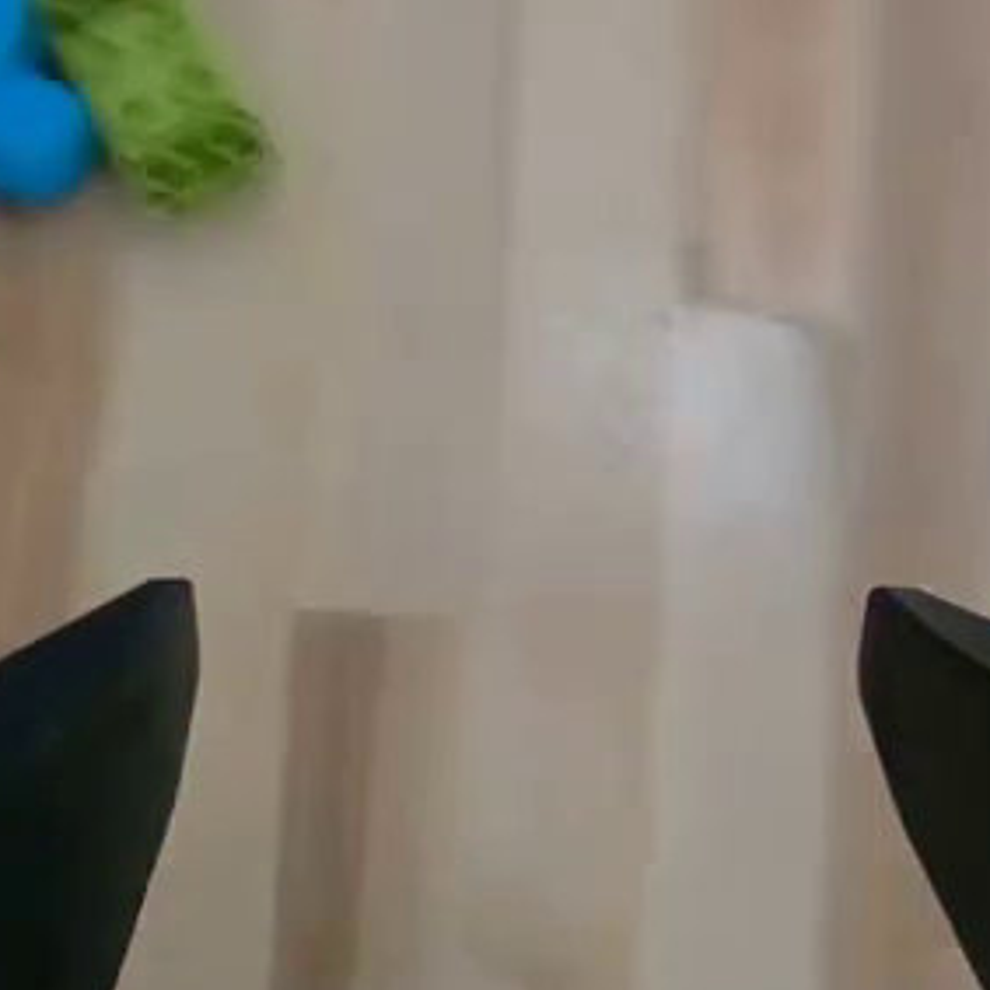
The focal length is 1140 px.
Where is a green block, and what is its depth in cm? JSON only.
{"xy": [183, 134], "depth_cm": 25.8}
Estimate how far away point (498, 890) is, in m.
0.270
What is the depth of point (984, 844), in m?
0.087
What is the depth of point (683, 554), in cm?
27.9
